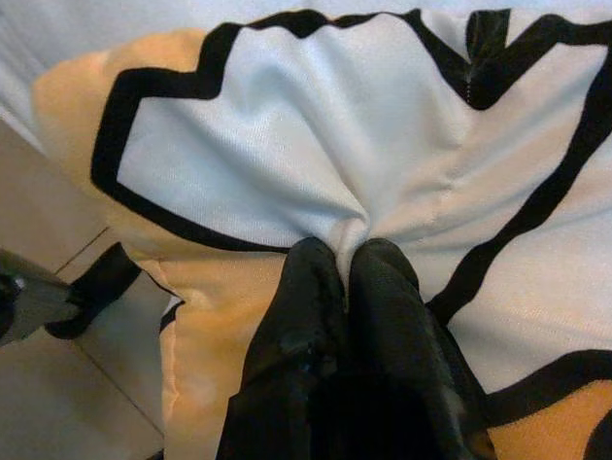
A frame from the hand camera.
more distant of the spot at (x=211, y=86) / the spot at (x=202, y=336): The spot at (x=202, y=336).
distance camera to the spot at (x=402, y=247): 9.8 centimeters.
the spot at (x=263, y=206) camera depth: 9.7 centimeters.
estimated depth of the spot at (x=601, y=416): 7.4 centimeters.
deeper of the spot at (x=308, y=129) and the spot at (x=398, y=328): The spot at (x=308, y=129).
